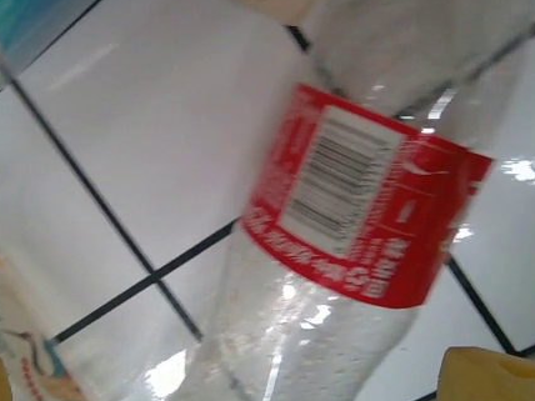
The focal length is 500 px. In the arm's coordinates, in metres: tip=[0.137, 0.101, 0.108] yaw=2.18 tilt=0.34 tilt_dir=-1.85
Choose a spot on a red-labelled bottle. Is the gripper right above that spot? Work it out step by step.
Red-labelled bottle: pixel (361, 219)
Spot straight below the gripper: (256, 288)
Error right in the image ≈ 0.027 m
Error up in the image ≈ 0.023 m
Image right, in the arm's axes = (cos(yaw), sin(yaw)) = (cos(2.18), sin(2.18)) = (-0.572, 0.820)
Image up, in the arm's axes = (-sin(yaw), cos(yaw)) = (-0.820, -0.572)
Move = error right · image right + error up · image up = 0.027 · (-0.572, 0.820) + 0.023 · (-0.820, -0.572) = (-0.034, 0.009) m
Target = tip + move = (0.137, 0.101) + (-0.034, 0.009) = (0.103, 0.110) m
Distance to move = √((-0.034)² + 0.009²) = 0.035 m
Lined up (within 0.02 m)? 0.035 ≥ 0.02, so no
